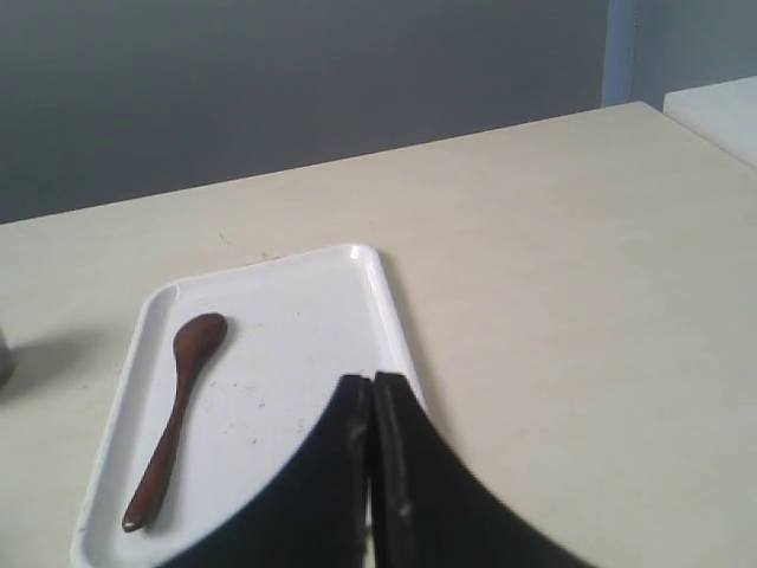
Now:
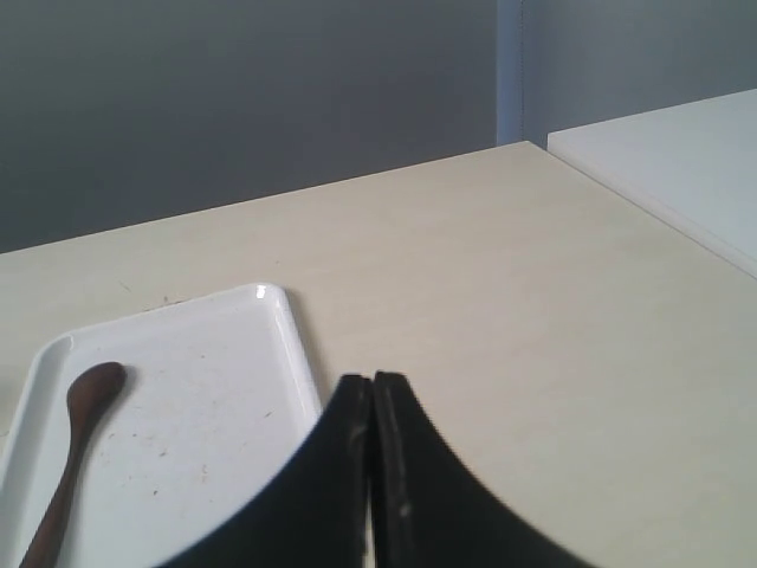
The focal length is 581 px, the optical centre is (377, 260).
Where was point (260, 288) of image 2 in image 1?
[354, 248]
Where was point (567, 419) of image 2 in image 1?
[679, 407]
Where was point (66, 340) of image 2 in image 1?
[173, 288]
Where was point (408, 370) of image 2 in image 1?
[504, 342]
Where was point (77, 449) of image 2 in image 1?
[183, 394]
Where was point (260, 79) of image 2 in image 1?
[357, 34]
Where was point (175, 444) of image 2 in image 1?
[273, 396]
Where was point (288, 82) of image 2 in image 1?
[384, 37]
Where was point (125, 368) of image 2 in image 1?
[227, 320]
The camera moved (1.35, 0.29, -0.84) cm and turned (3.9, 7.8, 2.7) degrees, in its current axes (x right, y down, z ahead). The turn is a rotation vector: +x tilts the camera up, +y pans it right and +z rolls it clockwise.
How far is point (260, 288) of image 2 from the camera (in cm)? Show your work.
In image 1: (354, 248)
Lens distortion: small
Without the rotation = (354, 248) rotated by (-3.9, -7.8, -2.7) degrees = (274, 291)
Parallax in x = 274 - 260 = 14 px
Pixels from centre = 274 - 377 = -103 px
Depth = (focal length * move right - pixels from centre * move ahead) / parallax = (581 * 1.35 - (-103) * (-0.84)) / 14 = (784.35 - 86.52) / 14 = 697.83 / 14 = 49.8 cm
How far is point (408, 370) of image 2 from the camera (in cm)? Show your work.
In image 1: (504, 342)
Lens distortion: small
Without the rotation = (504, 342) rotated by (-3.9, -7.8, -2.7) degrees = (429, 377)
Parallax in x = 429 - 408 = 21 px
Pixels from centre = 429 - 377 = 52 px
Depth = (focal length * move right - pixels from centre * move ahead) / parallax = (581 * 1.35 - 52 * (-0.84)) / 21 = (784.35 - (-43.68)) / 21 = 828.03 / 21 = 39.4 cm
